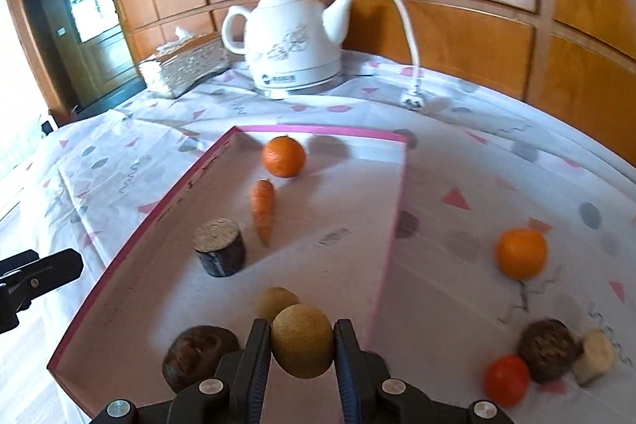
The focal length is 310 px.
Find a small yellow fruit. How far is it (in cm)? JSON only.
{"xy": [300, 329], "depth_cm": 10.6}
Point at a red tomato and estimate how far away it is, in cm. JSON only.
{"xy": [506, 381], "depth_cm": 12.7}
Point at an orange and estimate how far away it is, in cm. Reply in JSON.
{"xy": [520, 254], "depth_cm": 17.1}
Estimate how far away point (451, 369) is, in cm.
15.6
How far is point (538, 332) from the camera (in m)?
0.140
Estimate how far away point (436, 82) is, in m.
0.374
